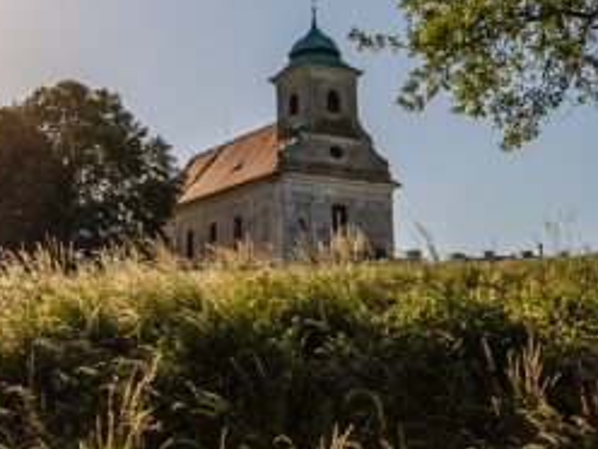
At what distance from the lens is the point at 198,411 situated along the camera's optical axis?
23.9 ft

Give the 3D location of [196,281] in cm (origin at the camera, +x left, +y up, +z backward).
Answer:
(116, -62, -1019)

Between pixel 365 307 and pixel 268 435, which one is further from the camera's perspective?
pixel 365 307

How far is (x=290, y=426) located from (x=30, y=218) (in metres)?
25.7

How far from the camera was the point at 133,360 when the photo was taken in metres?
8.02

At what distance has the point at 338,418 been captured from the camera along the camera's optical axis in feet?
24.9

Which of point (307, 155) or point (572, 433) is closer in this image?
point (572, 433)

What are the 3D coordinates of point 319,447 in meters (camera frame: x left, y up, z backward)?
(-0.12, -1.51, -6.52)

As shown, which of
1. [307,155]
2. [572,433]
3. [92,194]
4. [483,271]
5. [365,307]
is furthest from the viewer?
[307,155]

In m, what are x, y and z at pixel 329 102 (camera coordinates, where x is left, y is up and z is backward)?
(-1.67, 7.06, -52.67)

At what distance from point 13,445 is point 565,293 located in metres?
5.80

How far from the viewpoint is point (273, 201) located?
49719 millimetres

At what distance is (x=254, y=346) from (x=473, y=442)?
7.23 ft

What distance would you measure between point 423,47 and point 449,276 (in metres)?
2.99

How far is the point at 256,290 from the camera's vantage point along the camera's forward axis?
9.72 m

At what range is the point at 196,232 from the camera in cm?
5641

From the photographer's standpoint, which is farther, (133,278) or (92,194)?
(92,194)

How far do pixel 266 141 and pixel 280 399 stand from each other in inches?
1855

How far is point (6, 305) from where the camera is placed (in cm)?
956

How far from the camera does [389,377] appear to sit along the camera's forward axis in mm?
8003

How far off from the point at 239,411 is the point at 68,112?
28173 millimetres

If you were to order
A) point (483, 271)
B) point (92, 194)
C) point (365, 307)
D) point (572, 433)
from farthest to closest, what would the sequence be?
1. point (92, 194)
2. point (483, 271)
3. point (365, 307)
4. point (572, 433)

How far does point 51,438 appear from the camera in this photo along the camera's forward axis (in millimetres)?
7082
